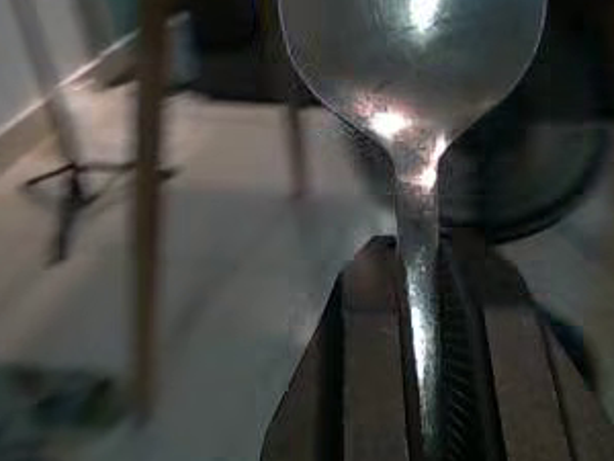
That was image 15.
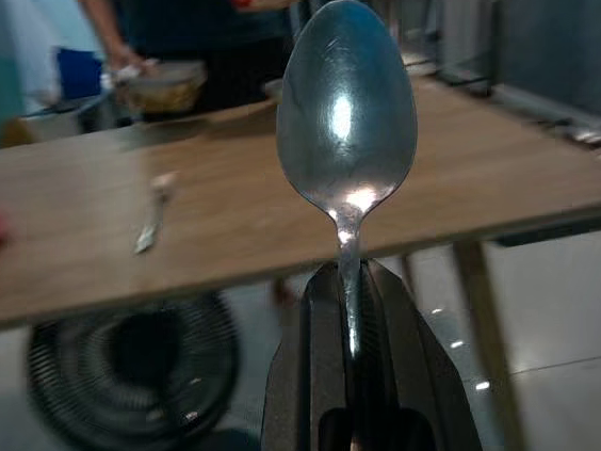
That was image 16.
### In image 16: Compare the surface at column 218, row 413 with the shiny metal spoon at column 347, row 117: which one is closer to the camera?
Pretty sure it's the shiny metal spoon at column 347, row 117.

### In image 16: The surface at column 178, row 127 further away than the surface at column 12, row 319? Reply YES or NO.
YES

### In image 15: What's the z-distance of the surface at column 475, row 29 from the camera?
It's about 4.6 in away.

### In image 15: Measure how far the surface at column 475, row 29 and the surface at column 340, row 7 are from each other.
Roughly 0.8 in.

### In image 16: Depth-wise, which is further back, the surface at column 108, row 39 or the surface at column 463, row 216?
Farther: the surface at column 108, row 39

